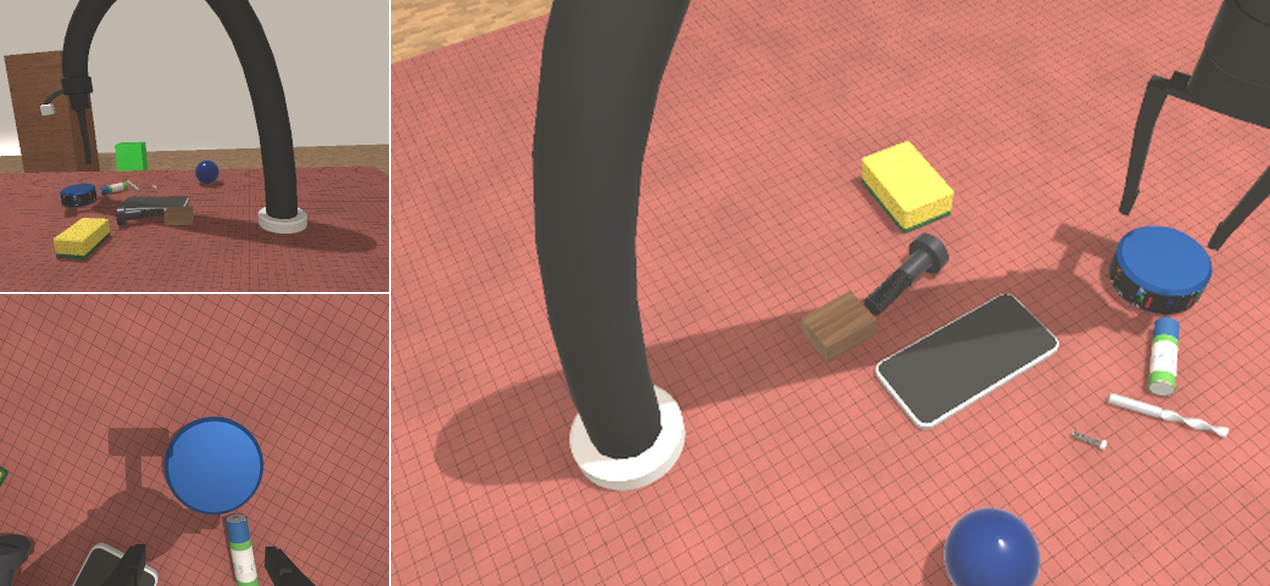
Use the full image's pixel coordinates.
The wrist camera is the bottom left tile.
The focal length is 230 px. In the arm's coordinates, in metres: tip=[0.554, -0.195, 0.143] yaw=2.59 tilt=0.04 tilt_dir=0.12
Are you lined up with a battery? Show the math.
Battery: at (241, 550)
Going straight down, the gripper lands at: (202, 508)
Offset right in the picture ≈ 0.038 m
Offset up in the picture ≈ -0.044 m
Picture right, in the arm's axes = (cos(yaw), sin(yaw)) = (cos(2.59), sin(2.59)) = (-0.852, 0.524)
Picture up, in the arm's axes = (-sin(yaw), cos(yaw)) = (-0.524, -0.852)
Move = offset right × picture right + offset up × picture up = 0.038 × (-0.852, 0.524) + (-0.044) × (-0.524, -0.852) = (-0.009, 0.057) m
Target = tip + move = (0.554, -0.195) + (-0.009, 0.057) = (0.545, -0.138) m
Distance to move = √((-0.009)² + 0.057²) = 0.058 m
Lined up (within 0.02 m)? 0.058 ≥ 0.02, so no
